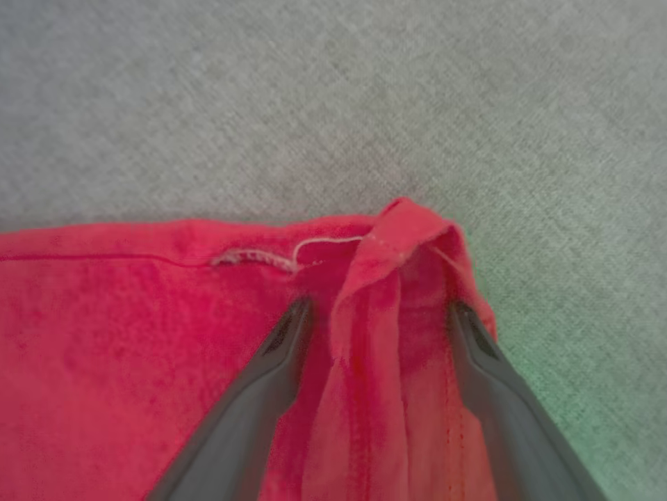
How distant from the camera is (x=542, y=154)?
0.328 ft

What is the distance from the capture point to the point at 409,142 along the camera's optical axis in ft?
0.330

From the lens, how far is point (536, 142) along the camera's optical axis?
0.330ft

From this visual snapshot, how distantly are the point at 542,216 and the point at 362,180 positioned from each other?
56mm

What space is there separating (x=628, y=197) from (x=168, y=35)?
0.492ft

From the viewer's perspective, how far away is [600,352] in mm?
93

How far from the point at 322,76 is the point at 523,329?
95 mm

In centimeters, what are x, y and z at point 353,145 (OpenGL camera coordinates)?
(0.6, 3.1, -10.1)

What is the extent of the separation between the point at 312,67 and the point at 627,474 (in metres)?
0.153

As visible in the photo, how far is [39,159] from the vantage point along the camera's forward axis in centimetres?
10.3

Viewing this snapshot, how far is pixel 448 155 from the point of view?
0.328 feet

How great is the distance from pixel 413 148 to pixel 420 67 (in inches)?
1.01

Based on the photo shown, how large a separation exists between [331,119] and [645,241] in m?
0.106

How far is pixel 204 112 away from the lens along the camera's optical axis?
0.104 m

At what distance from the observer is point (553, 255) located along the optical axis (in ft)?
0.316

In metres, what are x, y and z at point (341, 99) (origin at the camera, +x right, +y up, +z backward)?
(0.003, 0.045, -0.102)

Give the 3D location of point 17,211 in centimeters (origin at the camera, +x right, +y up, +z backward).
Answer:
(-8.7, 1.1, -10.3)

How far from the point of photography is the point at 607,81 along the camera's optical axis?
10.6cm
